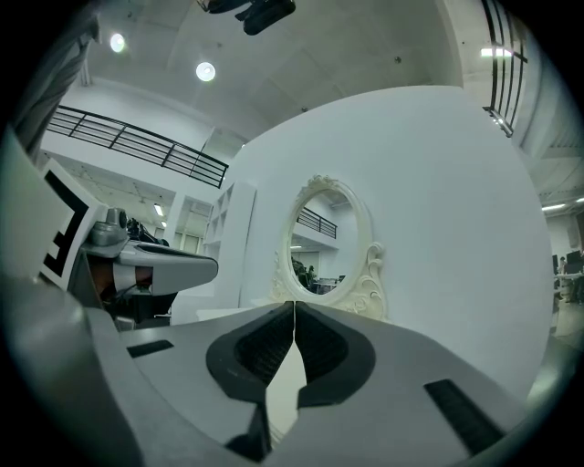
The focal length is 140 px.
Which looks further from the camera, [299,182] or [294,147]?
[294,147]

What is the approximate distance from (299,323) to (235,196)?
4.627 ft

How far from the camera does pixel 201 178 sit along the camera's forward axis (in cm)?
295.5

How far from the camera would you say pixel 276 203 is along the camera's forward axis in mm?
1109

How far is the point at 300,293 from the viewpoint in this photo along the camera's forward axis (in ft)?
2.29

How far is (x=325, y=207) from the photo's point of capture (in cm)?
76.6

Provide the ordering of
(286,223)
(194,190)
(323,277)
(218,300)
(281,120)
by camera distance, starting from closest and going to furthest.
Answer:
(323,277) < (286,223) < (218,300) < (194,190) < (281,120)

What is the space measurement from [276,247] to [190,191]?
3.02 metres

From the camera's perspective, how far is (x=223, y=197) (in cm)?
160.9

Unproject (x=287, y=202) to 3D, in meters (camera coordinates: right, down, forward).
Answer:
(-0.049, -0.244, 0.996)

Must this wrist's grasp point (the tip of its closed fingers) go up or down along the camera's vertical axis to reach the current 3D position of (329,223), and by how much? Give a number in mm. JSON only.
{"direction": "up", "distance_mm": 123}

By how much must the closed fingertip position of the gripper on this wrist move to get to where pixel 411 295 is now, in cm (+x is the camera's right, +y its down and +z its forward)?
(42.3, 16.0, 27.3)

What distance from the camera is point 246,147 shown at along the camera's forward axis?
248.2 centimetres

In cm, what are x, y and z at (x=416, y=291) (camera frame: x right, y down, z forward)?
(42.9, 19.5, 37.2)

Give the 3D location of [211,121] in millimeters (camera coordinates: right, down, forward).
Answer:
(-2508, -3445, 3069)

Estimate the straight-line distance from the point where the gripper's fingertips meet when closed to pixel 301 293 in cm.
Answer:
63.9

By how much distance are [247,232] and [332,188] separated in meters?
0.96

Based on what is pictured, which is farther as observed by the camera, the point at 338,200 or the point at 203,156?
the point at 203,156

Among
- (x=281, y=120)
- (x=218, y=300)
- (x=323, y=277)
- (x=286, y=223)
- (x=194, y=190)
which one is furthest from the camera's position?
(x=281, y=120)

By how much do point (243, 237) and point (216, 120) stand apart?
4.40 meters

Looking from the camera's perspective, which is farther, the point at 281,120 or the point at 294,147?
the point at 281,120

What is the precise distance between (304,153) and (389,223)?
2.815ft

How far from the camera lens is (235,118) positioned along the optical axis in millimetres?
3438

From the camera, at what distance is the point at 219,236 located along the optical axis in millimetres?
1278

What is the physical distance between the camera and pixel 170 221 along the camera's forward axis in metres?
2.28

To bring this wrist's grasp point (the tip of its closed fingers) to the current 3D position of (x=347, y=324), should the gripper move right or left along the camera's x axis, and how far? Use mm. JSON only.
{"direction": "right", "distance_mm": 38}

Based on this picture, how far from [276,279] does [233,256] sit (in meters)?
0.58
